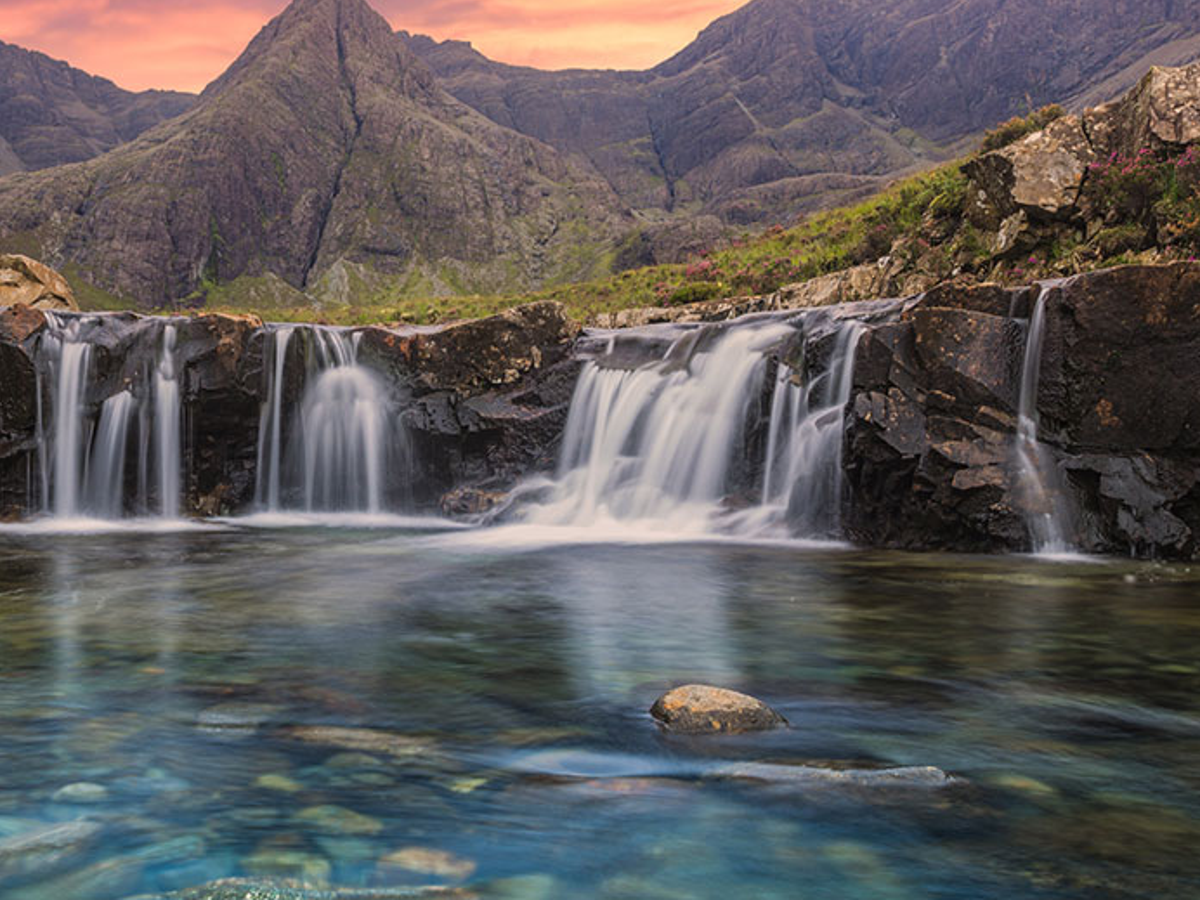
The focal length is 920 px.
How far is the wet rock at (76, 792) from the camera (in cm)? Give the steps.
Edge pixels: (52, 793), (108, 793)
Real size ≈ 26.6 cm
Size in the image = 108 - 52 = 56 px
Depth = focal length * real size / size in the image = 920 * 26.6 / 56 = 437.0 cm
